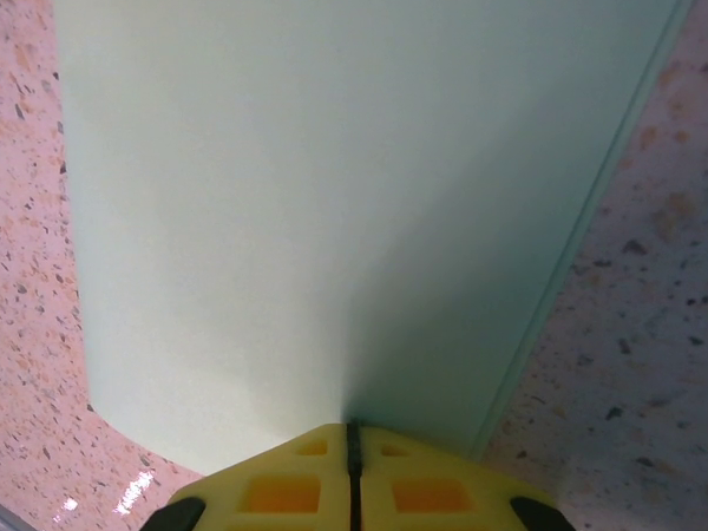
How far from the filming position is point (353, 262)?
0.252 ft

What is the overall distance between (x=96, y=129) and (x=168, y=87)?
22 mm

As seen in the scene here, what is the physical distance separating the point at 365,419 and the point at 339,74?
0.200 ft

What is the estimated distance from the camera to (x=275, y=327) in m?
0.089

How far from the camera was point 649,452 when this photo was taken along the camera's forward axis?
2.63 inches

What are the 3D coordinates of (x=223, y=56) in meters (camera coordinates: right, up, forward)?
(-0.021, 0.033, 0.073)

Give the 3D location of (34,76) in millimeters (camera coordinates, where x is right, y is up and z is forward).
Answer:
(-65, 39, 94)

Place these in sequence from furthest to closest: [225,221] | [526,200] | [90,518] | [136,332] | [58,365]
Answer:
[90,518] > [58,365] > [136,332] > [225,221] > [526,200]

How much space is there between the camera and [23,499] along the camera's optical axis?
193mm

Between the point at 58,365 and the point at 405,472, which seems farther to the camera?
the point at 58,365

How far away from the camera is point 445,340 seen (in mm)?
75

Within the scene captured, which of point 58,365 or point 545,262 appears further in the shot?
point 58,365

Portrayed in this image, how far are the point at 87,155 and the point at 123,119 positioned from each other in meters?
0.015

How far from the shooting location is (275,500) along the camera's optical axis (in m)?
0.071

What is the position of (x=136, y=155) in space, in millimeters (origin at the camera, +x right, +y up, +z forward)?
(-42, 21, 89)

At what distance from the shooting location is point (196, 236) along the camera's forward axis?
9.0 cm

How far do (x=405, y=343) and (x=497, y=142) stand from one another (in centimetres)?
3.6

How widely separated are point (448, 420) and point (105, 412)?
103 mm

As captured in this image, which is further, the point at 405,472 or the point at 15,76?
the point at 15,76

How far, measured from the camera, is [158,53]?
7.8cm

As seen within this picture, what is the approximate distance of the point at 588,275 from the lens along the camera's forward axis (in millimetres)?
62

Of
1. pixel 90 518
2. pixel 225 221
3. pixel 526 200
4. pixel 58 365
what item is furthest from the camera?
pixel 90 518
